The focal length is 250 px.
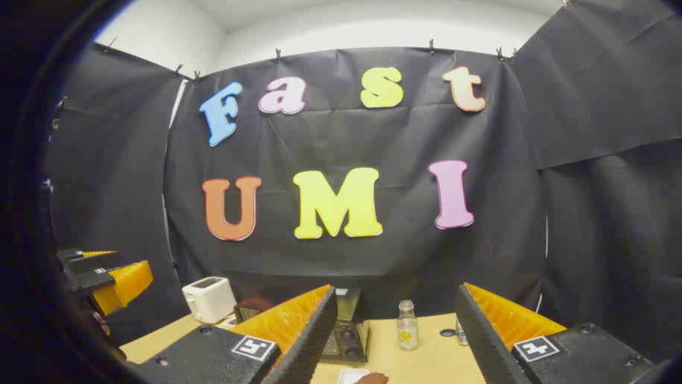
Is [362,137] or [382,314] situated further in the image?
[362,137]

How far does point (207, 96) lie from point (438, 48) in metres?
1.328

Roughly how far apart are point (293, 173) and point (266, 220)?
0.830 feet

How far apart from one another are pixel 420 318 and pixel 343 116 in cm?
99.5

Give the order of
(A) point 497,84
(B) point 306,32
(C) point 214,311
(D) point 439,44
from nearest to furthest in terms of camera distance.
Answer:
(C) point 214,311 → (A) point 497,84 → (D) point 439,44 → (B) point 306,32

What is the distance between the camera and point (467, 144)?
35.30 inches

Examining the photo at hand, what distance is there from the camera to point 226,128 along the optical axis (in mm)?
1080

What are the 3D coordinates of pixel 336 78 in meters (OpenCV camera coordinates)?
(-0.049, -0.619, 1.055)

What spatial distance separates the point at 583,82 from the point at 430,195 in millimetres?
814

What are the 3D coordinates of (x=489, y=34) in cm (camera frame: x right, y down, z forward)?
(94.8, -129.6, 110.1)

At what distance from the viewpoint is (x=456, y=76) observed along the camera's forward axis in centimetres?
95.4

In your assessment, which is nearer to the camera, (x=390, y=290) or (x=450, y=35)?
(x=390, y=290)

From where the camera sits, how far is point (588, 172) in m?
0.486

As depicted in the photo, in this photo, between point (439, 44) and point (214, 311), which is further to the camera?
point (439, 44)

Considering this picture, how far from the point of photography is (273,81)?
3.582ft

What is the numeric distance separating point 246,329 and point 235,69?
58.95 inches

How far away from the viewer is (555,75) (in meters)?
0.569

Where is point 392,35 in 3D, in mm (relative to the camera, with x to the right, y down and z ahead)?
(256, -1137, 1207)

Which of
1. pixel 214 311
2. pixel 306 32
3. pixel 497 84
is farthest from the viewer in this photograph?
pixel 306 32

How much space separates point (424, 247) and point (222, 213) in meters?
0.896

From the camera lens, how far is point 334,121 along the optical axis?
102.6cm

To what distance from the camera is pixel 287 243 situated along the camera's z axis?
0.956 metres

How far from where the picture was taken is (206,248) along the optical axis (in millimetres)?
1004
